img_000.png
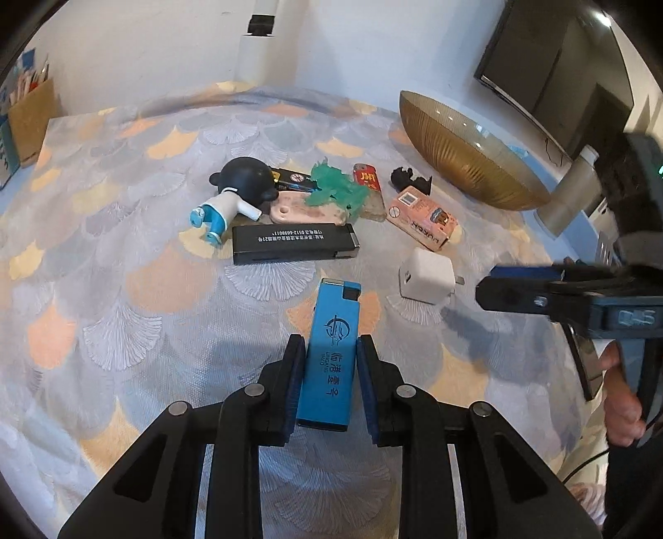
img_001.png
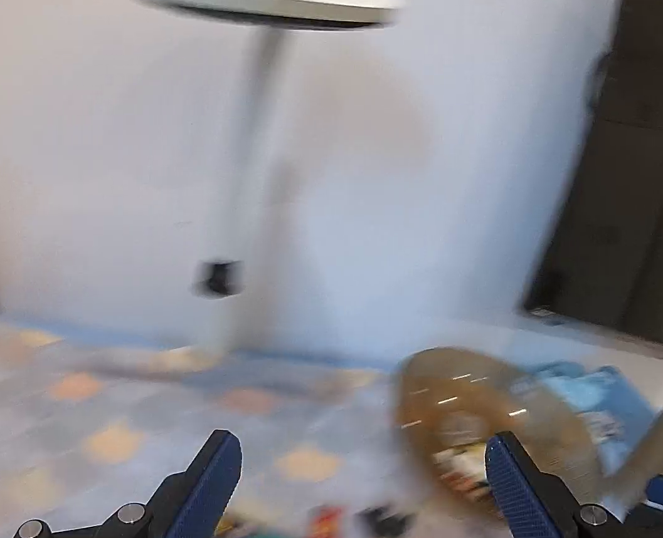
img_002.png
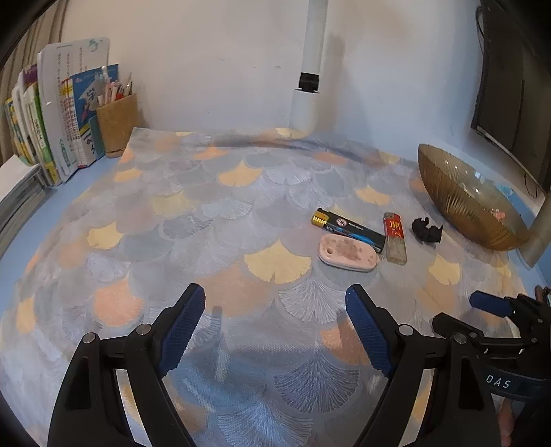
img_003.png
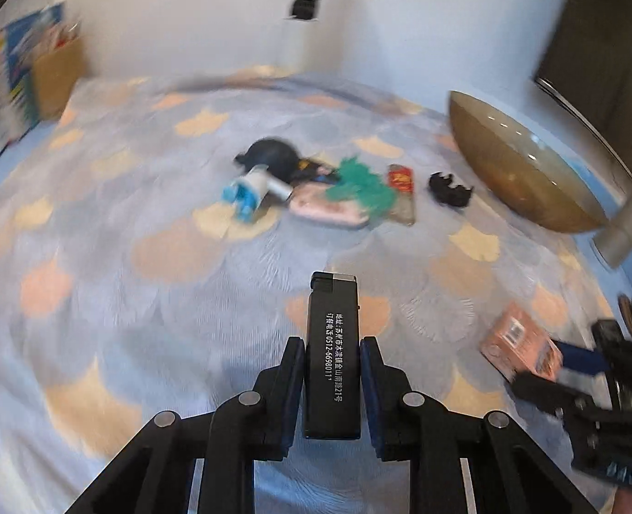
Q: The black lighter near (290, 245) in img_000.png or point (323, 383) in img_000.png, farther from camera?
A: black lighter near (290, 245) in img_000.png
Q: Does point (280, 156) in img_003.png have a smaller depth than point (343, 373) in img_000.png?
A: No
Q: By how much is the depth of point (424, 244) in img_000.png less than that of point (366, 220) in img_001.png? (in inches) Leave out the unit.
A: 9.8
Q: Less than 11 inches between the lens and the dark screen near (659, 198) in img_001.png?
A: No
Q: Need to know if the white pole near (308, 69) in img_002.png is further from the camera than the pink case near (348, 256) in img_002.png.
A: Yes
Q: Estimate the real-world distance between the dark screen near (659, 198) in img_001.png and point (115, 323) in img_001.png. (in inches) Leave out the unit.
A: 29.2
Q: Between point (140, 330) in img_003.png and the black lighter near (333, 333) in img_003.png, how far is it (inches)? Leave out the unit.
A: 3.8
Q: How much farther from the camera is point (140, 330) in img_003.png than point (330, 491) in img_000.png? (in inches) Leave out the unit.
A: 1.2
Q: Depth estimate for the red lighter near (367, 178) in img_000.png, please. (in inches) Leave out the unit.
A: 8.7
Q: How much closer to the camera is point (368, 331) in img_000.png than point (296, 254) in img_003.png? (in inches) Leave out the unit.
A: 1.0
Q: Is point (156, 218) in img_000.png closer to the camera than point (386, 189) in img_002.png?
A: Yes
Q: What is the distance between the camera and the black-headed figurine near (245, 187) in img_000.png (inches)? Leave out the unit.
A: 6.0
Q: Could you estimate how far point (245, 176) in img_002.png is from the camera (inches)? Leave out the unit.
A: 10.5
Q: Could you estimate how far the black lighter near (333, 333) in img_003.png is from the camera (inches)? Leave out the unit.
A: 4.9
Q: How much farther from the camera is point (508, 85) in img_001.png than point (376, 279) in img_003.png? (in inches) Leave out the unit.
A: 9.3
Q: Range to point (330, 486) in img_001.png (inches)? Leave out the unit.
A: 12.2
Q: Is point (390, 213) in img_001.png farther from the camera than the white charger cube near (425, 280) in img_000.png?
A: Yes
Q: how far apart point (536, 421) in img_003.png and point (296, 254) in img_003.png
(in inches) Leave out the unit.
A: 7.5
